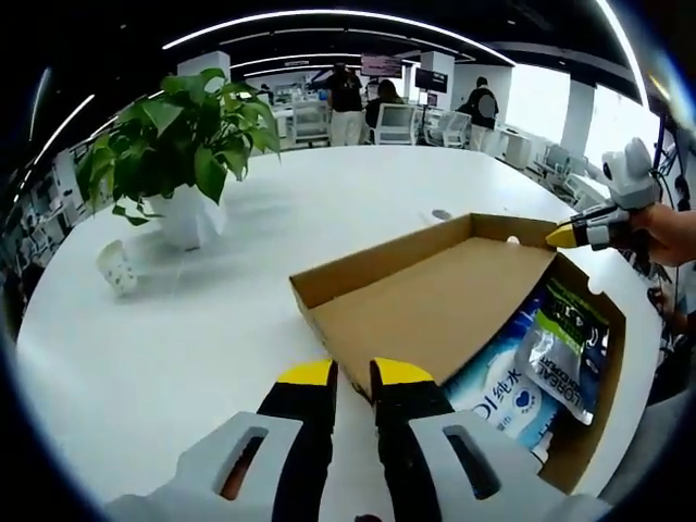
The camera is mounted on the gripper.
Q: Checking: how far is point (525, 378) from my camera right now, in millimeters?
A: 141mm
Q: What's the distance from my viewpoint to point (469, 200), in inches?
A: 19.8in
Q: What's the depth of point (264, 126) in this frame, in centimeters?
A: 33.9cm
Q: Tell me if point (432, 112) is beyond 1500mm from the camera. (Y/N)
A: Y
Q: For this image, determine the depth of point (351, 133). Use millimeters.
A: 2378mm
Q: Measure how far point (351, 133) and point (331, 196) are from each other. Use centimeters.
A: 230.9cm
